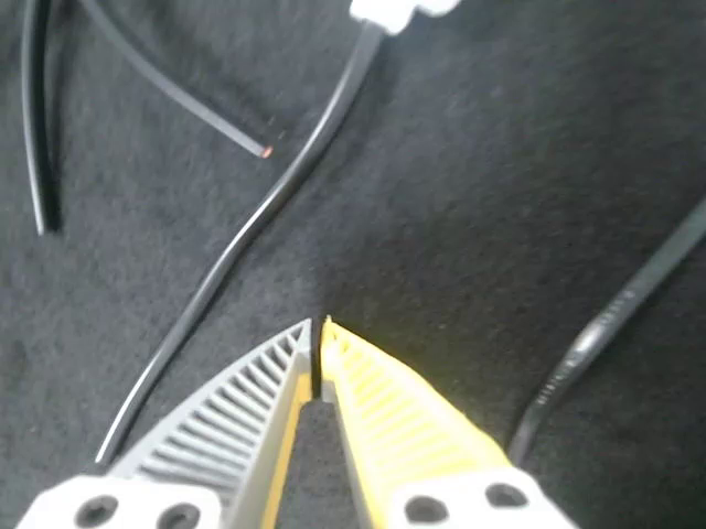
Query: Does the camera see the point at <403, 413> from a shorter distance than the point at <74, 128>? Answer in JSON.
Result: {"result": true}
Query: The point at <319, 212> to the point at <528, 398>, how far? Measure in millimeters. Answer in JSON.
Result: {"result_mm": 69}
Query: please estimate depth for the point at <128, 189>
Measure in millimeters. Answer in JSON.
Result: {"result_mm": 127}
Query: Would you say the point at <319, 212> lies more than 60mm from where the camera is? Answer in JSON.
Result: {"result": true}
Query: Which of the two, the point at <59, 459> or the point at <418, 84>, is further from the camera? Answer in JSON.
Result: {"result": "point at <59, 459>"}
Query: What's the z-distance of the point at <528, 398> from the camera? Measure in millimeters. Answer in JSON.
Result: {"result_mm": 124}
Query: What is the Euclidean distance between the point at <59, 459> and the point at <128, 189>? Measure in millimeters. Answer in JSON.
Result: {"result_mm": 81}
